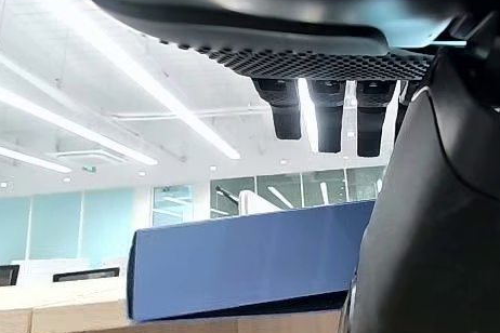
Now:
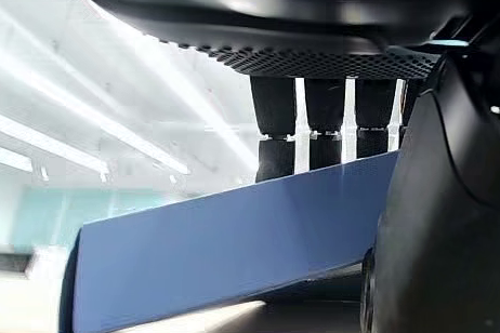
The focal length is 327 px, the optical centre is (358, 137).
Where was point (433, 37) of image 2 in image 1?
on the gripper
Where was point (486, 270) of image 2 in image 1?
on the gripper
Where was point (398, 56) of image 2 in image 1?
on the gripper
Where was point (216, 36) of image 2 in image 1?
on the gripper
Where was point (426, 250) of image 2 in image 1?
on the gripper
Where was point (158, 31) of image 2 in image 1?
on the gripper
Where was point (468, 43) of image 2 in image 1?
on the gripper
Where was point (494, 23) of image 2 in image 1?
on the gripper
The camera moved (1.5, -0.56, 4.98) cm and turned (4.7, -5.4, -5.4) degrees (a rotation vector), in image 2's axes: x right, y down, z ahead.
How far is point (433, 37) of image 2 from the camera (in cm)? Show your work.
Match in image 1: it moves with the camera, so can't triangulate
Estimated depth ≈ 5.8 cm
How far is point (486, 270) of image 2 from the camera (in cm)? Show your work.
Match in image 1: it moves with the camera, so can't triangulate
Estimated depth ≈ 6.0 cm
